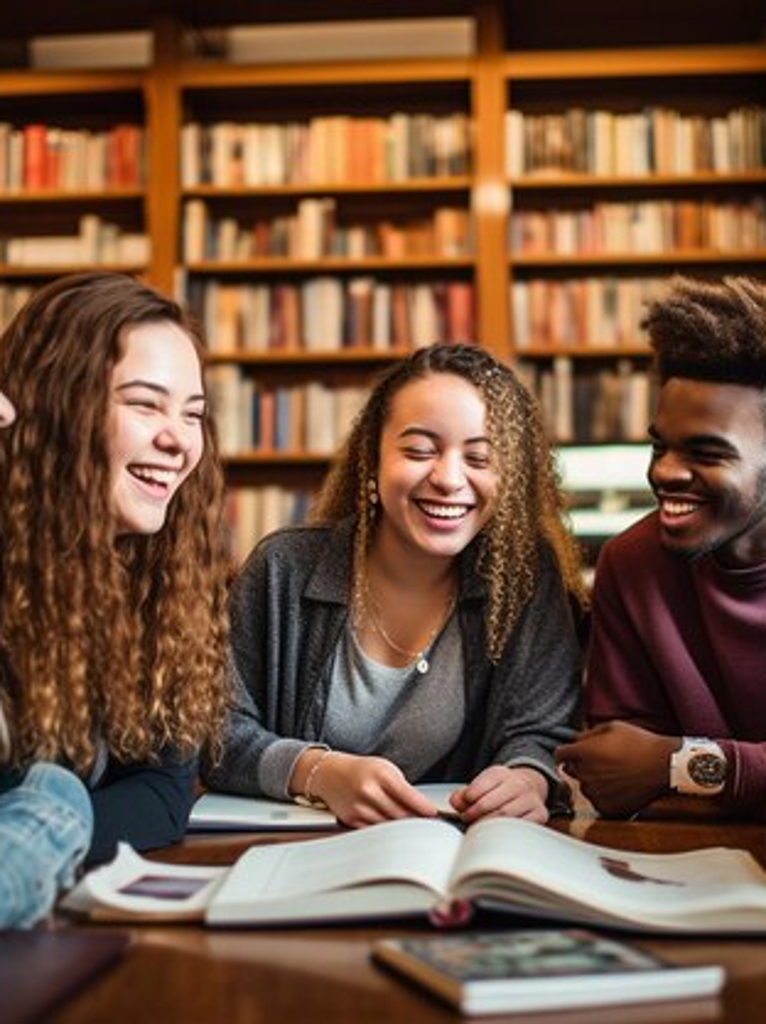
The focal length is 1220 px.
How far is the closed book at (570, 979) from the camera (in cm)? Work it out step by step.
Opposite edges: (396, 977), (719, 966)
Physical size ≈ 20.0 cm
Size in the image = √((719 − 396)² + (977 − 966)²) = 323 px
Distance = focal length × physical size / size in the image = 1220 × 20.0 / 323 = 75.5 cm
